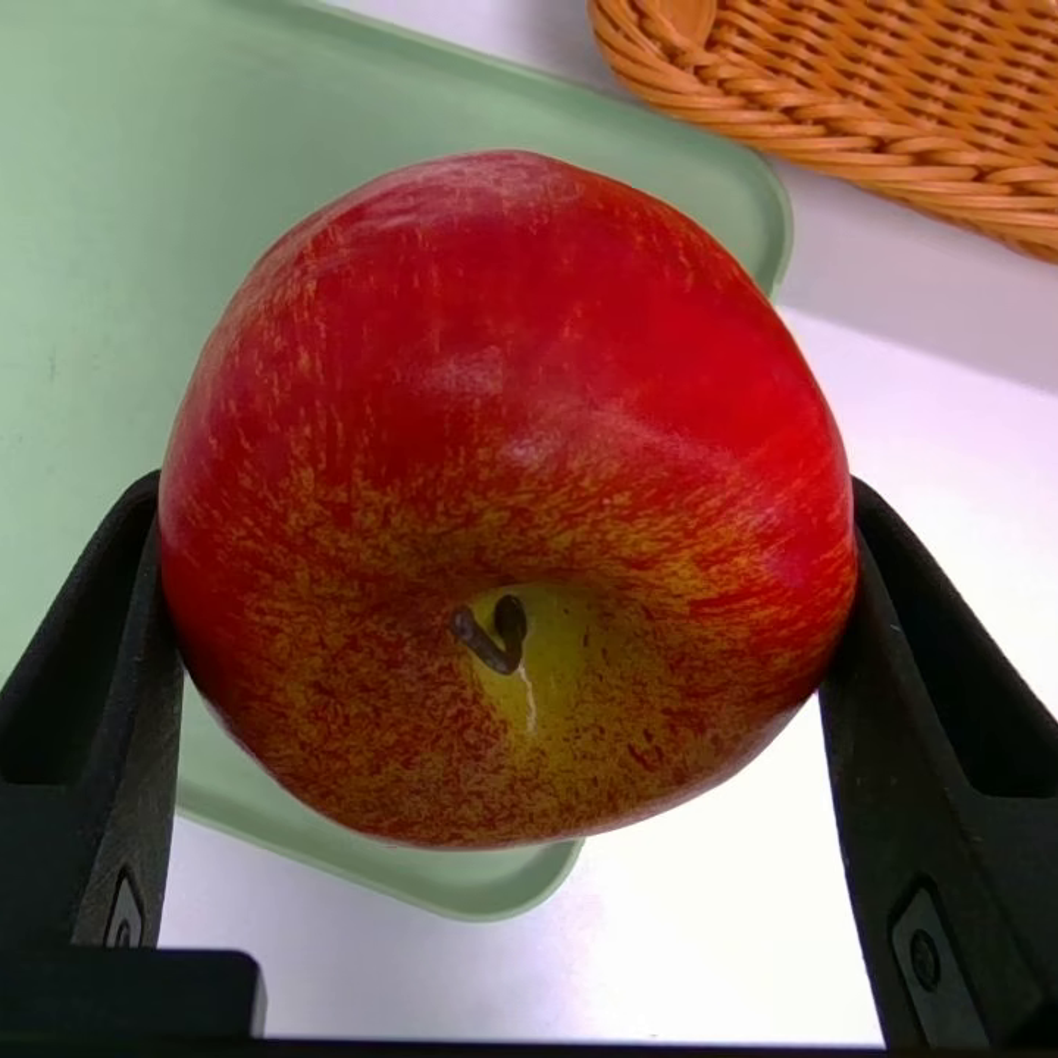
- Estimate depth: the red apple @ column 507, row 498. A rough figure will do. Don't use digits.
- Eight centimetres
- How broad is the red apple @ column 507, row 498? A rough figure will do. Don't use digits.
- Seven centimetres
